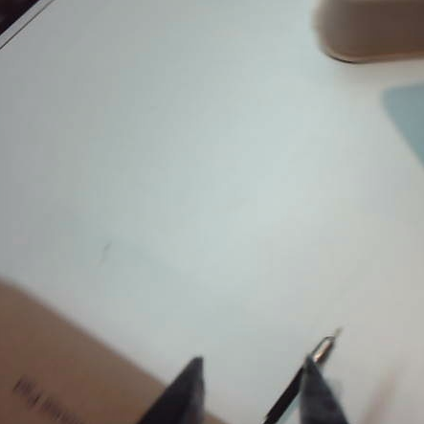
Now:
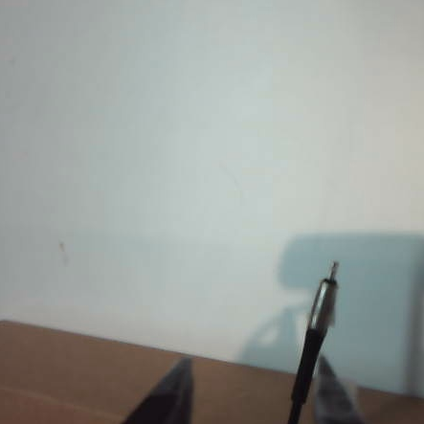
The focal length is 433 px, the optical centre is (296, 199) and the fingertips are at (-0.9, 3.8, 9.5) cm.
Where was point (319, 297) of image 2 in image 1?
[321, 345]
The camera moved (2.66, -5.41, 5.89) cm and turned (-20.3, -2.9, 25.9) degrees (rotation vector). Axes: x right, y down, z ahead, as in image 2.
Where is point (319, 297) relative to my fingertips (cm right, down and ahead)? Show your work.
Match in image 1: (321, 345)
Lens distortion: small
Corrected for the turn = (321, 345) rotated by (20.3, 2.9, -25.9) degrees = (366, 163)
Shift in y = 163 - 297 = -134 px
Pixels from centre = 163 - 199 = -36 px
Depth = (focal length * move down - pixels from centre * move ahead) / shift = (433 * (-5.41) - (-36) * 5.89) / (-134) = (-2342.53 - (-212.04)) / (-134) = -2130.49 / (-134) = 15.9 cm
Right of the camera = (x - centre x) * depth / focal length = (319 - 296) * 15.9 / 433 = 0.8 cm
Down from the camera = (y - centre y) * depth / focal length = (297 - 199) * 15.9 / 433 = 3.6 cm
From the fingertips = (right, down, depth) - fingertips = (0.8, 3.6, 15.9) - (-0.9, 3.8, 9.5) = (1.7, -0.2, 6.4) cm
Between the fingers? no
